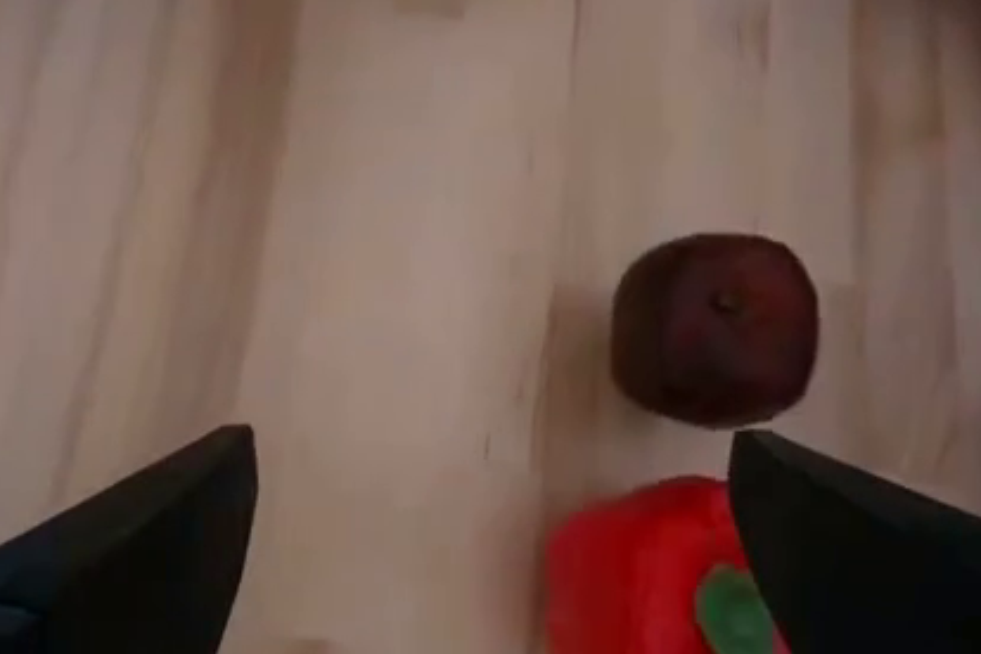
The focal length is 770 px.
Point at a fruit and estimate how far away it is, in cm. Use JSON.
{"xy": [712, 313], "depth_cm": 23.2}
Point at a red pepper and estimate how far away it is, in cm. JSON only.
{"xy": [664, 645], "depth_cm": 20.4}
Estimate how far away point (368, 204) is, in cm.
29.0
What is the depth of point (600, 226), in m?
0.308
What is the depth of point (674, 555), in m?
0.213
